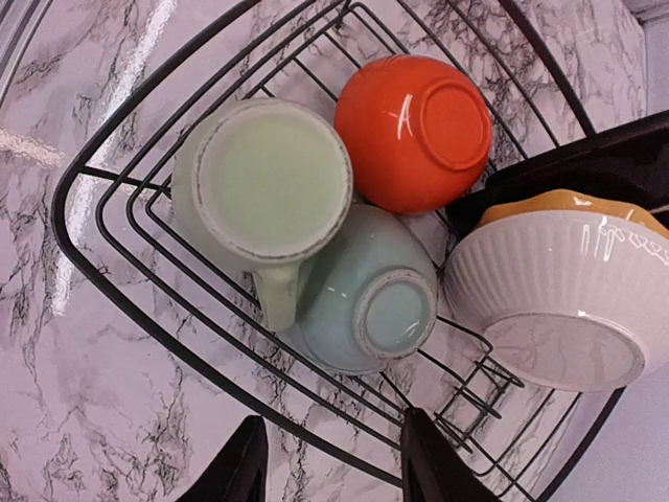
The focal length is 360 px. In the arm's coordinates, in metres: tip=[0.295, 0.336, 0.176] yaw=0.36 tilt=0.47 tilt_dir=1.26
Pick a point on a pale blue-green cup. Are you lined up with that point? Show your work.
Pale blue-green cup: at (368, 295)
Spot straight below the gripper: (277, 333)
Error right in the picture ~ 0.045 m
Error up in the picture ~ 0.018 m
Picture right, in the arm's axes = (cos(yaw), sin(yaw)) = (cos(0.36), sin(0.36)) = (0.936, 0.352)
Picture up, in the arm's axes = (-sin(yaw), cos(yaw)) = (-0.352, 0.936)
Move = error right * picture right + error up * picture up = 0.045 * (0.936, 0.352) + 0.018 * (-0.352, 0.936) = (0.036, 0.033) m
Goal = tip + move = (0.295, 0.336) + (0.036, 0.033) = (0.331, 0.369) m
Length of the move = sqrt(0.036**2 + 0.033**2) = 0.049 m
Lined up (within 0.02 m)? 0.049 >= 0.02, so no
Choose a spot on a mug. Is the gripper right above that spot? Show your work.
Mug: at (263, 177)
Spot straight below the gripper: (277, 333)
Error right in the picture ~ -0.012 m
Error up in the picture ~ 0.072 m
Picture right, in the arm's axes = (cos(yaw), sin(yaw)) = (cos(0.36), sin(0.36)) = (0.936, 0.352)
Picture up, in the arm's axes = (-sin(yaw), cos(yaw)) = (-0.352, 0.936)
Move = error right * picture right + error up * picture up = -0.012 * (0.936, 0.352) + 0.072 * (-0.352, 0.936) = (-0.037, 0.063) m
Goal = tip + move = (0.295, 0.336) + (-0.037, 0.063) = (0.258, 0.399) m
Length of the move = sqrt((-0.037)**2 + 0.063**2) = 0.073 m
Lined up (within 0.02 m)? 0.073 >= 0.02, so no
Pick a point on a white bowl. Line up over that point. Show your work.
White bowl: at (562, 288)
Spot straight below the gripper: (277, 333)
Error right in the picture ~ 0.139 m
Error up in the picture ~ 0.023 m
Picture right, in the arm's axes = (cos(yaw), sin(yaw)) = (cos(0.36), sin(0.36)) = (0.936, 0.352)
Picture up, in the arm's axes = (-sin(yaw), cos(yaw)) = (-0.352, 0.936)
Move = error right * picture right + error up * picture up = 0.139 * (0.936, 0.352) + 0.023 * (-0.352, 0.936) = (0.122, 0.070) m
Goal = tip + move = (0.295, 0.336) + (0.122, 0.070) = (0.417, 0.406) m
Length of the move = sqrt(0.122**2 + 0.070**2) = 0.141 m
Lined up to begin with (within 0.02 m)? 0.141 >= 0.02, so no
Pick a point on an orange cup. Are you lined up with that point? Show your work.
Orange cup: at (412, 119)
Spot straight below the gripper: (277, 333)
Error right in the picture ~ 0.076 m
Error up in the picture ~ 0.112 m
Picture right, in the arm's axes = (cos(yaw), sin(yaw)) = (cos(0.36), sin(0.36)) = (0.936, 0.352)
Picture up, in the arm's axes = (-sin(yaw), cos(yaw)) = (-0.352, 0.936)
Move = error right * picture right + error up * picture up = 0.076 * (0.936, 0.352) + 0.112 * (-0.352, 0.936) = (0.032, 0.132) m
Goal = tip + move = (0.295, 0.336) + (0.032, 0.132) = (0.327, 0.468) m
Length of the move = sqrt(0.032**2 + 0.132**2) = 0.136 m
Lined up (within 0.02 m)? 0.136 >= 0.02, so no
